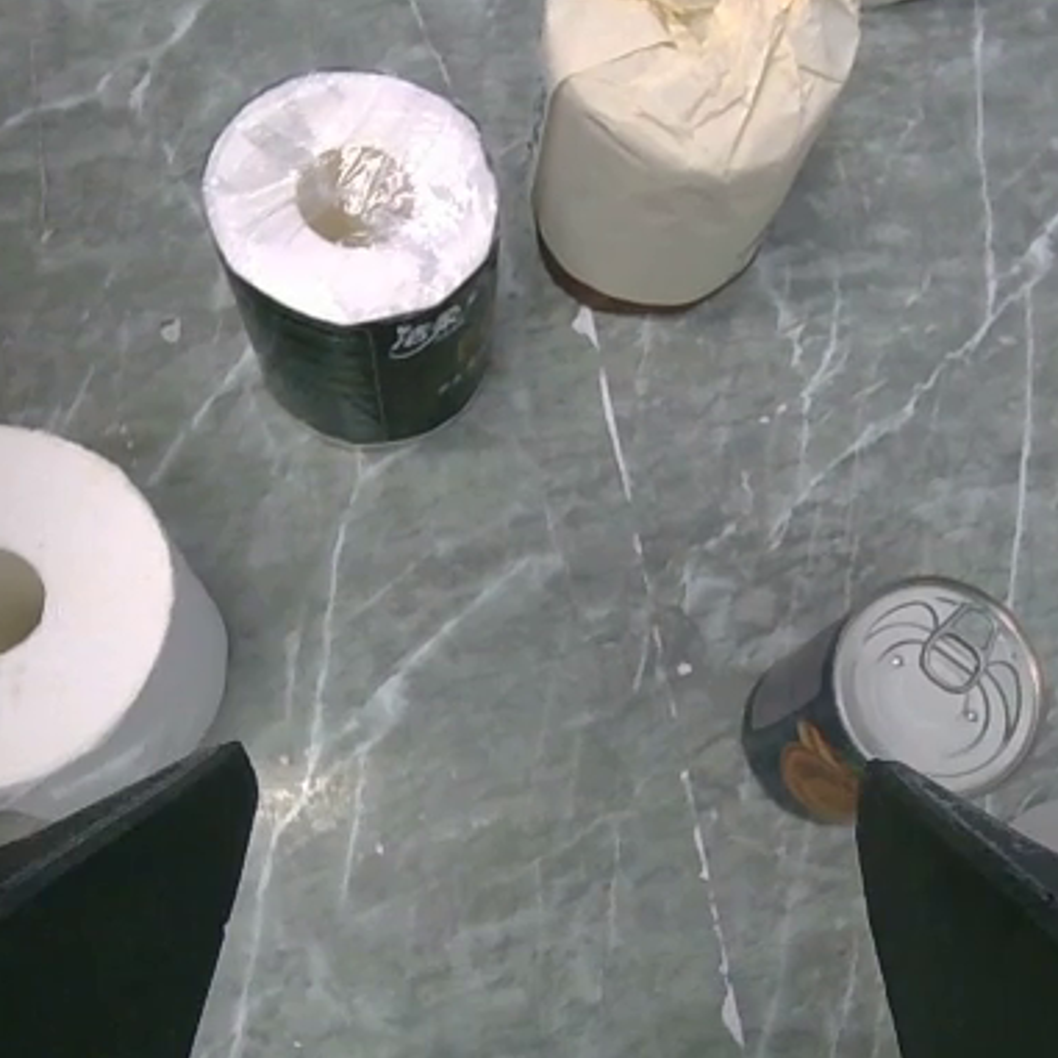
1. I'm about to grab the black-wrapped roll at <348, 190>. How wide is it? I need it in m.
0.092 metres
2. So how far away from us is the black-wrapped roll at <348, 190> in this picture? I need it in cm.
36.7 centimetres
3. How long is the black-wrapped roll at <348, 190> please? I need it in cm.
13.2 centimetres
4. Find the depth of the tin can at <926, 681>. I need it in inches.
14.0 inches
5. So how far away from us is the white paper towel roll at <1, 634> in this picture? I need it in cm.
33.3 centimetres
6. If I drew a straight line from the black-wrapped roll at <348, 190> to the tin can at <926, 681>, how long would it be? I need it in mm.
254 millimetres
